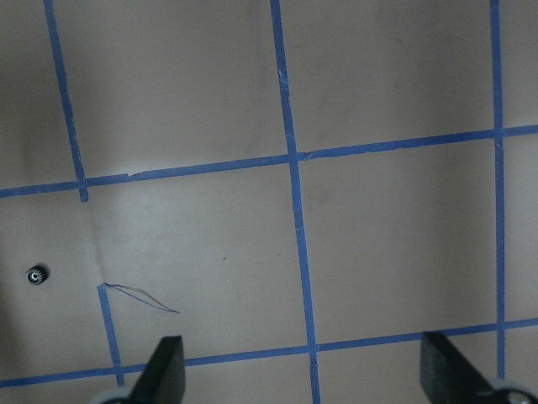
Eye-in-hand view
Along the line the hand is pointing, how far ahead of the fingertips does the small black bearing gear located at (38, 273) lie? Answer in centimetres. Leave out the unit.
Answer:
29.7
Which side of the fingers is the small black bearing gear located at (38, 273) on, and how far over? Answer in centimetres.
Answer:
left 28.9
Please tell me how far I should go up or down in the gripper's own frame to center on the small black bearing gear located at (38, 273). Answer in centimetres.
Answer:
down 6.1
